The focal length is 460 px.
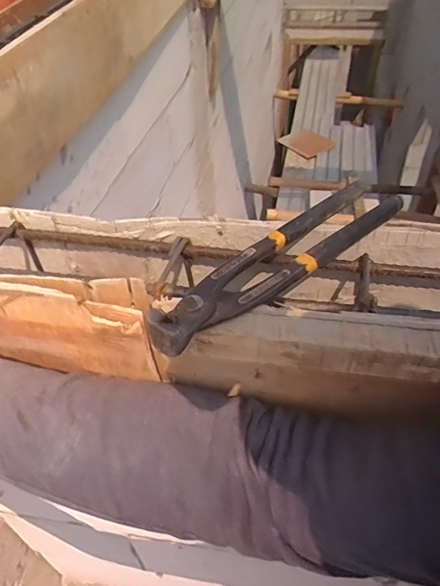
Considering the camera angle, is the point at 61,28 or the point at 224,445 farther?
the point at 61,28

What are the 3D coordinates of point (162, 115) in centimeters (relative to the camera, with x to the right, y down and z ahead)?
(-16.4, -51.1, 132.1)

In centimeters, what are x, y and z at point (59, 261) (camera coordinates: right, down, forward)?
(-14.4, -2.8, 41.2)

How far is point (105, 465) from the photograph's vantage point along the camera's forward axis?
30.2 cm

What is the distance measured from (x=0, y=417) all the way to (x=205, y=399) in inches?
5.35

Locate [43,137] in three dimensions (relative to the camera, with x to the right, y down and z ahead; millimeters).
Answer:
(-285, -252, 745)

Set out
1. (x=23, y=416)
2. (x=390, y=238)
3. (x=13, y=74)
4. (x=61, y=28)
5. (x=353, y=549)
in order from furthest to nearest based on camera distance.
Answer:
(x=61, y=28) → (x=13, y=74) → (x=390, y=238) → (x=23, y=416) → (x=353, y=549)

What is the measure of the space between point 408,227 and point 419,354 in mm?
123

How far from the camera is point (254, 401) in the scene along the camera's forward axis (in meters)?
0.338

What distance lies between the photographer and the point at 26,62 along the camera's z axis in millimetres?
674

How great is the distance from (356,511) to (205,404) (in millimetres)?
117

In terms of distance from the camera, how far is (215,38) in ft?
5.808

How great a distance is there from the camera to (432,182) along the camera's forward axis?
255.0 cm

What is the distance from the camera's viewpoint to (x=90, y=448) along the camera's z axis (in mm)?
300

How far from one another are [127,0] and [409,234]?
35.09 inches

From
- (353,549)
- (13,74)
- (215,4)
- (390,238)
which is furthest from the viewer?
(215,4)

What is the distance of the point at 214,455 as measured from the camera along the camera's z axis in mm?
309

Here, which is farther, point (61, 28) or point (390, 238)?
point (61, 28)

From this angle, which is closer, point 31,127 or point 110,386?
point 110,386

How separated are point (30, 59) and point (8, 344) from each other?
1.714 ft

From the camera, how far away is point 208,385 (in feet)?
1.176

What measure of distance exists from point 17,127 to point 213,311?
560 mm

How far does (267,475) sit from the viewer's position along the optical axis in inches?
11.92
